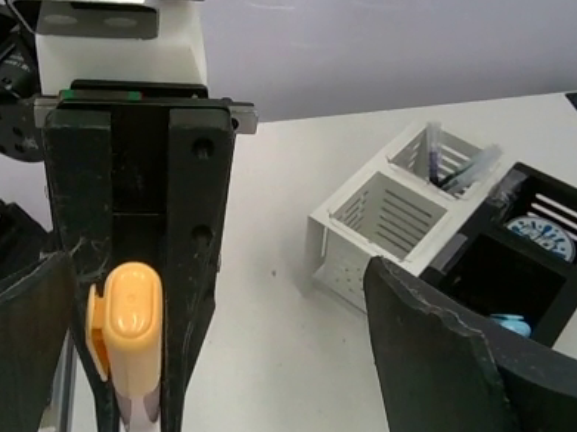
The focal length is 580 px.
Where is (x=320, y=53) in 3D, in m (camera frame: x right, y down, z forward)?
(0.043, -0.220, 0.785)

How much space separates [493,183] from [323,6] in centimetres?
33.4

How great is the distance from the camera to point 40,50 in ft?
0.623

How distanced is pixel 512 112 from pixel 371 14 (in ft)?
0.799

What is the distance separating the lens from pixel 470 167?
558mm

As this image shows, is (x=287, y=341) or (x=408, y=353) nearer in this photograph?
(x=408, y=353)

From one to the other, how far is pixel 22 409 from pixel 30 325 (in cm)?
1.7

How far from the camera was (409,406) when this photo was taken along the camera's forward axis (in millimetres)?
114

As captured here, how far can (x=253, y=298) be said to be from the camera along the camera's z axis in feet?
2.005

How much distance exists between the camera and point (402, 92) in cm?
86.0

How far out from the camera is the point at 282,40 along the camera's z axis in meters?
0.759

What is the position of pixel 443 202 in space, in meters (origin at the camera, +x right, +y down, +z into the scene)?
(0.138, -0.012, 0.529)

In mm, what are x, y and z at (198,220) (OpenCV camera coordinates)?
(-32, 2, 205)

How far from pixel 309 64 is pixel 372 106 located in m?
0.131

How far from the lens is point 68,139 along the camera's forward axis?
0.184 meters

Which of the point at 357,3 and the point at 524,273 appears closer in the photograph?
the point at 524,273

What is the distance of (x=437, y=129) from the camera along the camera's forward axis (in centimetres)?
59.2

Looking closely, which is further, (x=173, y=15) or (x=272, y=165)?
(x=272, y=165)

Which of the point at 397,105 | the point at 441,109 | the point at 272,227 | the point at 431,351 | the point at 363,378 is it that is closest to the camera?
the point at 431,351

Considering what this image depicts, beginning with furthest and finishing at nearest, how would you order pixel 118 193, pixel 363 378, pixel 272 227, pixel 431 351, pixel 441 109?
pixel 441 109 → pixel 272 227 → pixel 363 378 → pixel 118 193 → pixel 431 351

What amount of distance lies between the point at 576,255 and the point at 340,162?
0.987ft

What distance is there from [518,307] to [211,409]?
29.2 cm

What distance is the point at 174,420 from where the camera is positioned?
20.2 centimetres
